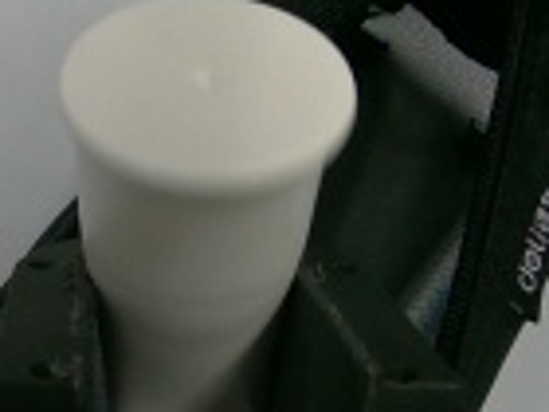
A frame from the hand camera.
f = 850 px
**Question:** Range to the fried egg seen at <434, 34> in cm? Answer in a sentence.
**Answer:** This image doesn't seem to have a fried egg in it.

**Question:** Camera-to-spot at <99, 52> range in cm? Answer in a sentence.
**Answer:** I'd say 8.1 cm.

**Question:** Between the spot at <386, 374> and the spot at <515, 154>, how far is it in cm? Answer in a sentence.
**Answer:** It's about 7.7 cm.

